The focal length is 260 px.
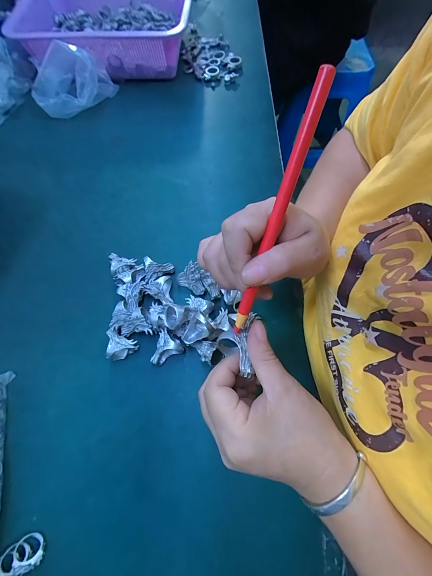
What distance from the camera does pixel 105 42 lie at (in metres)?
0.406

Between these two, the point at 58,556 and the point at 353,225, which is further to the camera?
the point at 58,556

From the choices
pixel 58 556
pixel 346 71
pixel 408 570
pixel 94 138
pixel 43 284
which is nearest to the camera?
pixel 408 570

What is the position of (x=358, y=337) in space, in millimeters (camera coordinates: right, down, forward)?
(106, 37, 191)

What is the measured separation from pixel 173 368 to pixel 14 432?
17.2cm

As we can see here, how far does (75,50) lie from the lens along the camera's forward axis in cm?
40.0

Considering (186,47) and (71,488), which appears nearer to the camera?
(71,488)

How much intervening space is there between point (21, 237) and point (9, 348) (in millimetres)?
163

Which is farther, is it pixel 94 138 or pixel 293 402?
pixel 94 138

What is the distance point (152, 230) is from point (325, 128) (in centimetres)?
115.8

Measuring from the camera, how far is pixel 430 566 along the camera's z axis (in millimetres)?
143

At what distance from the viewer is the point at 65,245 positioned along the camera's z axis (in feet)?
1.177

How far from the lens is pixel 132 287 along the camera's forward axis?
300 millimetres

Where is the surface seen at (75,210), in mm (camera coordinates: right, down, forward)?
(-207, -114, 378)

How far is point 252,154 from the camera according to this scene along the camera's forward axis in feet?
1.310

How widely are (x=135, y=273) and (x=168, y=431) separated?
0.182 metres

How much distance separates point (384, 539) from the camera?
0.148 metres

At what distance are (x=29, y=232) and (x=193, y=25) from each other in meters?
0.495

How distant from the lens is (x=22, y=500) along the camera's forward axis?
24.1cm

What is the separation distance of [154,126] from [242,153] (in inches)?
6.52

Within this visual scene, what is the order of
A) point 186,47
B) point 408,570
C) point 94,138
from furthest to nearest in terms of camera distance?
point 186,47, point 94,138, point 408,570

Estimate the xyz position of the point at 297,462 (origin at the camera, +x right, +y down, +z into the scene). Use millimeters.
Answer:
(49, 105, 153)

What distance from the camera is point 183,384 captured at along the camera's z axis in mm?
279
